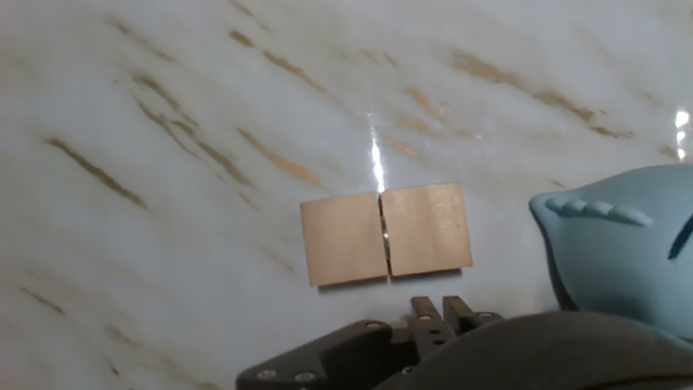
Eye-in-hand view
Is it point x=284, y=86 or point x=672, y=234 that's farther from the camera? point x=284, y=86
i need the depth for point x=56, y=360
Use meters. 0.335
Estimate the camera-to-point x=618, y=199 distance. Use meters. 0.255
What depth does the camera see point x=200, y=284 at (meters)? 0.335
